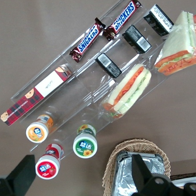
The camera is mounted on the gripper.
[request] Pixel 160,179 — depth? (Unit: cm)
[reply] Approximately 9.5cm.
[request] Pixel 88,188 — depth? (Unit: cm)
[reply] Approximately 66.4cm.
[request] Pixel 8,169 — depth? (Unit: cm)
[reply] Approximately 64.0cm.
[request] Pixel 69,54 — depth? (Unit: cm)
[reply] Approximately 54.4cm.
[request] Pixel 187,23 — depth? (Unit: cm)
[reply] Approximately 35.5cm.
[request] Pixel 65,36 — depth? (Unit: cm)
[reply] Approximately 53.8cm.
